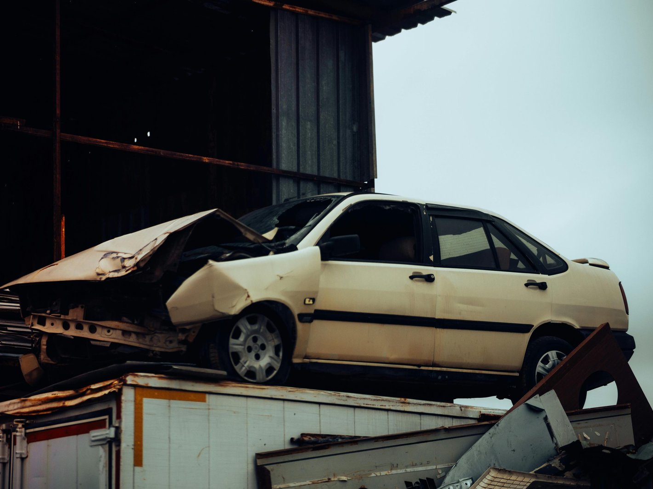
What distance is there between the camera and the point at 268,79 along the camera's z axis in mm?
13247

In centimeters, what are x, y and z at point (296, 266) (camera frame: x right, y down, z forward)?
(-22, 16, 622)

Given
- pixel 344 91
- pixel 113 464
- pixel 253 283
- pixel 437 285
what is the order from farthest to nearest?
pixel 344 91
pixel 437 285
pixel 253 283
pixel 113 464

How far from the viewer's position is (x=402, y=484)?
227 inches

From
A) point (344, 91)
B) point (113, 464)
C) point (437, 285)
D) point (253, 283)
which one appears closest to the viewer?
point (113, 464)

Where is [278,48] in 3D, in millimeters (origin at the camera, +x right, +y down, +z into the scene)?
(-673, -2738, 12193)

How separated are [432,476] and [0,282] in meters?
11.5

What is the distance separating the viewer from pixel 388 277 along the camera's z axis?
6771mm

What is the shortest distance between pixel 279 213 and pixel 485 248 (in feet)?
5.94

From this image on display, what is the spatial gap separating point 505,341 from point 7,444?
3.96 meters

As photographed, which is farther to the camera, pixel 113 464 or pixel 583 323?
pixel 583 323

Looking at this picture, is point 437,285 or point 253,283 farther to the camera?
point 437,285

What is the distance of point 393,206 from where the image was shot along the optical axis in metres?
7.26

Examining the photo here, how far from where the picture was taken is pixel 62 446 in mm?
5280

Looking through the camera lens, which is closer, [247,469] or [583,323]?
[247,469]

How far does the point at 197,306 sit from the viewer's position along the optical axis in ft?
18.2

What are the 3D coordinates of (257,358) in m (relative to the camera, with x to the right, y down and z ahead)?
(-0.48, 0.79, 6.07)

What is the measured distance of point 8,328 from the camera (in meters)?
7.87

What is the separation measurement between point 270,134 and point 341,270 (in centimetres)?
605

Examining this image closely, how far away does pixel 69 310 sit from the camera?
5.94 metres

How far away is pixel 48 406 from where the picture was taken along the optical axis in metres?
5.37

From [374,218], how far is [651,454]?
2.81m

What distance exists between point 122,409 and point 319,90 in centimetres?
843
